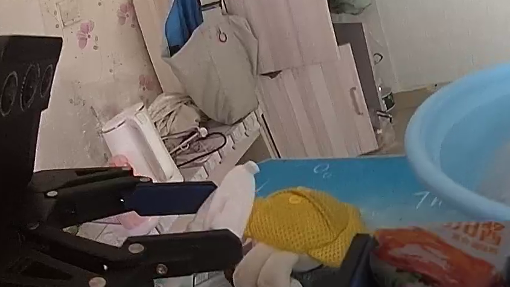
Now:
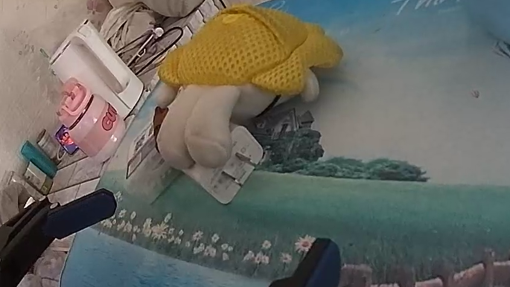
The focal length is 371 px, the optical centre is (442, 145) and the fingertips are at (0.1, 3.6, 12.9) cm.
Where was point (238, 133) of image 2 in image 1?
[294, 285]
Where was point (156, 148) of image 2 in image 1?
[226, 278]
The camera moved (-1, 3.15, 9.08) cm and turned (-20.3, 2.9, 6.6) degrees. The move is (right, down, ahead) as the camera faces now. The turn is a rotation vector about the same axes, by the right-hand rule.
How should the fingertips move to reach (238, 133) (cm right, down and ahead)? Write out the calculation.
Match in image 1: (294, 285)
Lens distortion: too large to triangulate
Depth by eye ≈ 16.9 cm
Right of the camera ≈ -10.4 cm
Down from the camera ≈ -0.6 cm
From the fingertips = (right, down, depth) - fingertips = (-10.4, -0.6, 16.9) - (0.1, 3.6, 12.9) = (-10.5, -4.2, 4.0) cm
Between the fingers? no
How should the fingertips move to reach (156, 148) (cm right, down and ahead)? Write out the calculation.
Match in image 1: (226, 278)
Lens distortion: too large to triangulate
Depth by eye ≈ 18.0 cm
Right of the camera ≈ -17.8 cm
Down from the camera ≈ 0.2 cm
From the fingertips = (right, down, depth) - fingertips = (-17.8, 0.2, 18.0) - (0.1, 3.6, 12.9) = (-17.9, -3.4, 5.1) cm
Between the fingers? no
